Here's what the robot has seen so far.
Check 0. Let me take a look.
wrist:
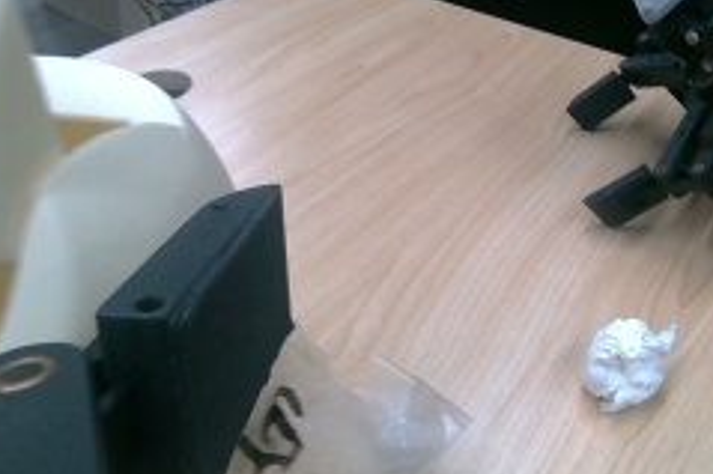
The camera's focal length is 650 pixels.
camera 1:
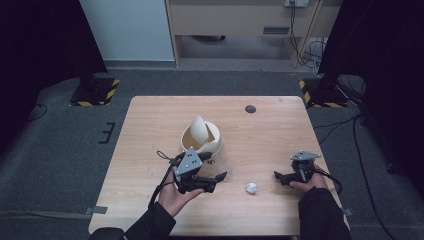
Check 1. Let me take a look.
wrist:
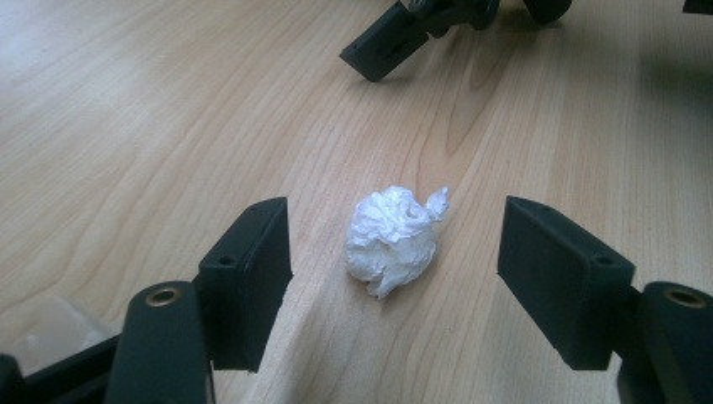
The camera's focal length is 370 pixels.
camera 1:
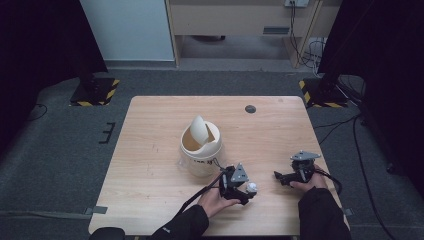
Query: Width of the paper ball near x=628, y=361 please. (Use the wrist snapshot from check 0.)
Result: 0.032 meters
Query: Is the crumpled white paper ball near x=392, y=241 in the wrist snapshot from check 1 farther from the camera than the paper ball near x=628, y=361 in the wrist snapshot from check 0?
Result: No
